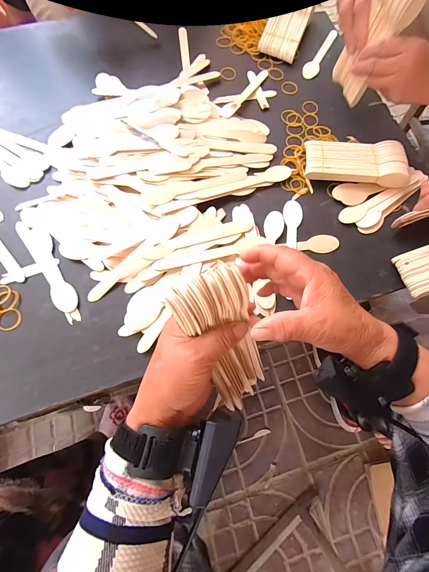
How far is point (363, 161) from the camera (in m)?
0.42
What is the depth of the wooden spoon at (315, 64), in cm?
52.8
